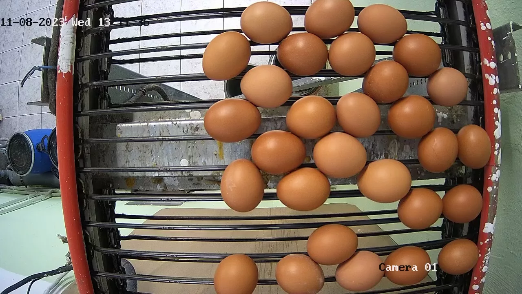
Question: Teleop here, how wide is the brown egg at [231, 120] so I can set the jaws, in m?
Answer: ~0.043 m.

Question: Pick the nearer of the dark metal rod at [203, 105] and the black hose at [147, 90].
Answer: The dark metal rod.

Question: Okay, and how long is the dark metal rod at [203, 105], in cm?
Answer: ~45.8 cm.

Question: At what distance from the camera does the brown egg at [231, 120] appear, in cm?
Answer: ~31.9 cm.

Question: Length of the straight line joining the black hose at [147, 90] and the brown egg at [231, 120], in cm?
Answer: ~35.5 cm.

